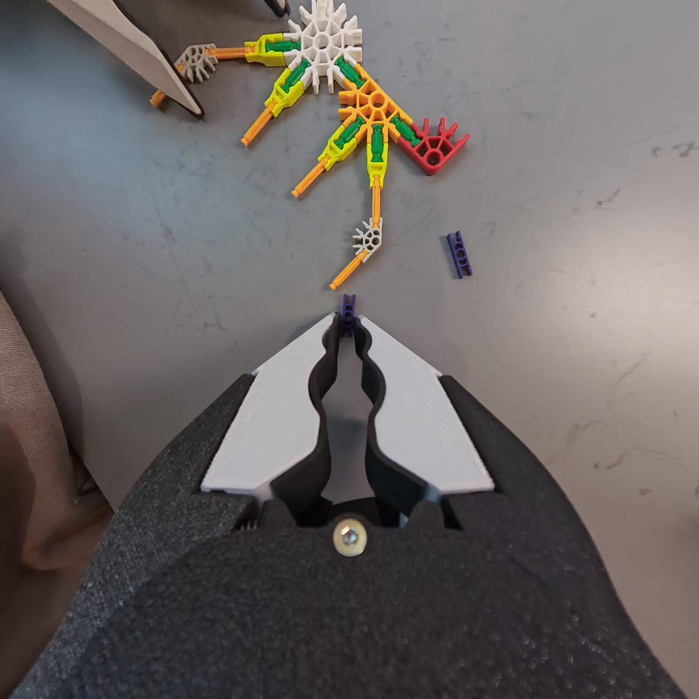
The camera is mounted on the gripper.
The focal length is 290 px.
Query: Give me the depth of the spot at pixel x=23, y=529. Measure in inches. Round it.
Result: 6 in
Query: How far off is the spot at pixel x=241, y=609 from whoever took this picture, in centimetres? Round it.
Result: 4 cm
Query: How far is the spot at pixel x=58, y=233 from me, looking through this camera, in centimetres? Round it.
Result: 16 cm
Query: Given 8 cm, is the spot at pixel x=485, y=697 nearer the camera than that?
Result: yes
